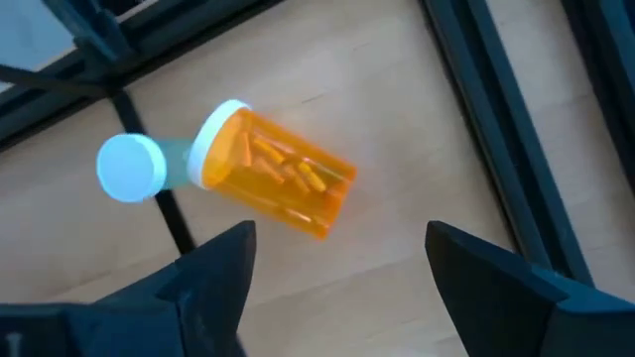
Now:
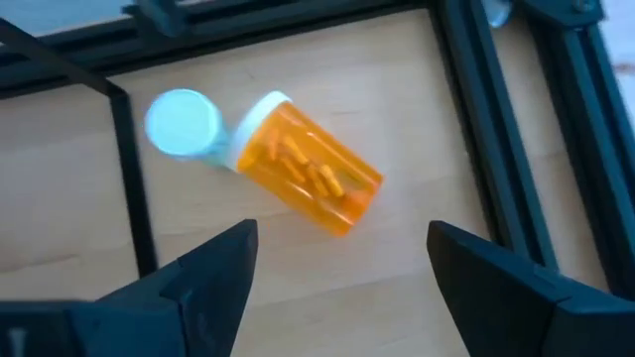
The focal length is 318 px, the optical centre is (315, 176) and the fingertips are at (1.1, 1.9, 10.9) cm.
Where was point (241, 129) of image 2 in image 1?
[197, 148]
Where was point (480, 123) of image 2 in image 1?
[468, 86]
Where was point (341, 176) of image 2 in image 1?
[315, 172]
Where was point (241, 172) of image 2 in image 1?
[211, 188]
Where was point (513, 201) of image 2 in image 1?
[515, 172]
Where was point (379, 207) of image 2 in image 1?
[364, 194]
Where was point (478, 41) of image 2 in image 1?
out of view
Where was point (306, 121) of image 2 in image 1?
[264, 125]
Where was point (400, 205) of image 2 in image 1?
[387, 189]
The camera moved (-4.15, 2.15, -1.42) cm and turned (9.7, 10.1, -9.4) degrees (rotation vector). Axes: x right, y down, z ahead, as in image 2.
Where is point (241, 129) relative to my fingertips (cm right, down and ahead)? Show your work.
Same point in image 1: (197, 148)
Lens distortion: small
Without the rotation = (197, 148) rotated by (-9.7, -10.1, 9.4) degrees = (131, 176)
Parallax in x = 131 - 241 = -110 px
Pixels from centre = 131 - 315 = -184 px
Depth = (focal length * move right - pixels from centre * move ahead) / parallax = (318 * (-4.15) - (-184) * (-1.42)) / (-110) = (-1319.7 - 261.28) / (-110) = -1580.98 / (-110) = 14.4 cm
Right of the camera = (x - centre x) * depth / focal length = (241 - 315) * 14.4 / 318 = -3.4 cm
Down from the camera = (y - centre y) * depth / focal length = (129 - 176) * 14.4 / 318 = -2.1 cm
Offset = (right, down, depth) - fingertips = (-3.4, -2.1, 14.4) - (1.1, 1.9, 10.9) = (-4.5, -4.0, 3.5) cm
Between the fingers? no
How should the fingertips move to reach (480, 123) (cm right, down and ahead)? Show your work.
Same point in image 1: (468, 86)
Lens distortion: small
Without the rotation = (468, 86) rotated by (-9.7, -10.1, 9.4) degrees = (408, 165)
Parallax in x = 408 - 480 = -72 px
Pixels from centre = 408 - 315 = 93 px
Depth = (focal length * move right - pixels from centre * move ahead) / parallax = (318 * (-4.15) - 93 * (-1.42)) / (-72) = (-1319.7 - (-132.06)) / (-72) = -1187.64 / (-72) = 16.5 cm
Right of the camera = (x - centre x) * depth / focal length = (480 - 315) * 16.5 / 318 = 8.6 cm
Down from the camera = (y - centre y) * depth / focal length = (123 - 176) * 16.5 / 318 = -2.8 cm
Offset = (right, down, depth) - fingertips = (8.6, -2.8, 16.5) - (1.1, 1.9, 10.9) = (7.5, -4.7, 5.6) cm
Between the fingers? no
